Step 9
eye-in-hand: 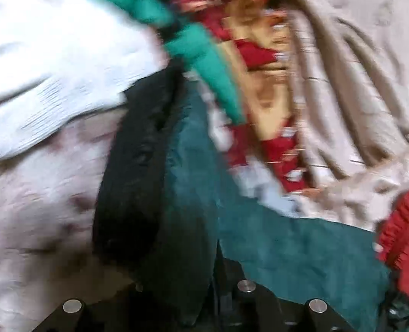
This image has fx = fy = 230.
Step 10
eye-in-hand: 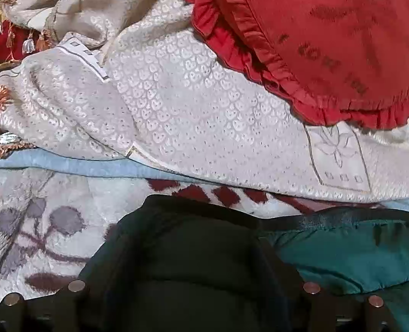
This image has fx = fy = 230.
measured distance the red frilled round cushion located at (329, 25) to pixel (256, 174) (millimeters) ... 181
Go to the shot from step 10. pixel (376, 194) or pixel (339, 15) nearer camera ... pixel (339, 15)
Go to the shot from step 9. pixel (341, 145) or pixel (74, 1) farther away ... pixel (341, 145)
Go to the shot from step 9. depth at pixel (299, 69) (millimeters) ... 444
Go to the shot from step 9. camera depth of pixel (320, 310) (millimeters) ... 60
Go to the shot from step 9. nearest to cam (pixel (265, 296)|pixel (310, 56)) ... pixel (265, 296)
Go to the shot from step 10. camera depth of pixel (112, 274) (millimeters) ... 78
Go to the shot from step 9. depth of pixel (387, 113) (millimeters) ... 371
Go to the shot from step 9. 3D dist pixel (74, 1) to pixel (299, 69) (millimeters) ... 441
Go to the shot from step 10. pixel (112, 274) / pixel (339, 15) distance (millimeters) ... 291
